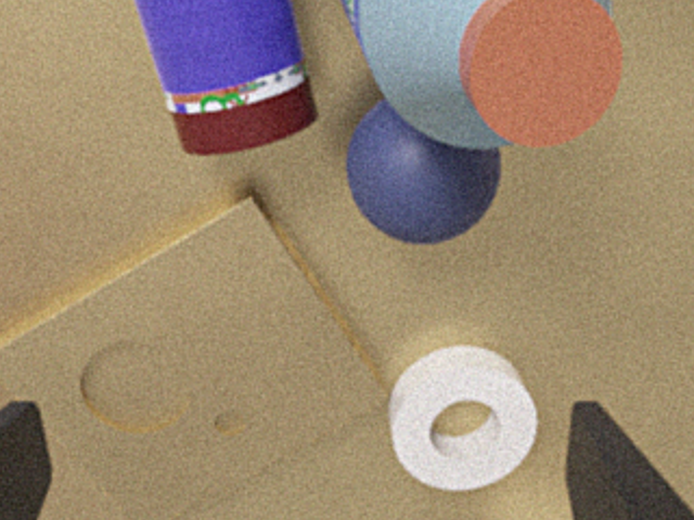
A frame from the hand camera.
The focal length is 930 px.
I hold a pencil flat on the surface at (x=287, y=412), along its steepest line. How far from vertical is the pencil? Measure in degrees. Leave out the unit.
90
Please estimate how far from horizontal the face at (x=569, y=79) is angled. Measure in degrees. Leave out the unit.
0
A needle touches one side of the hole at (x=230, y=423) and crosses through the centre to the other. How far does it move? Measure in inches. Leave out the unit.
0.5
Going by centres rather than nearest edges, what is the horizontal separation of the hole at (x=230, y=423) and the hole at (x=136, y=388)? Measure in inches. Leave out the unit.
1.6
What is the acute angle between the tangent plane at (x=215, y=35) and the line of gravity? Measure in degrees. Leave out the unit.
90
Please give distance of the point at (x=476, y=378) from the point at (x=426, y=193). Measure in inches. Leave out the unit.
4.2
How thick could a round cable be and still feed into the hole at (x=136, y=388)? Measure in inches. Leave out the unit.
1.8
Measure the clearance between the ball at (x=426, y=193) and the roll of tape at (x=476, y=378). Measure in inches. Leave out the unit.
2.5
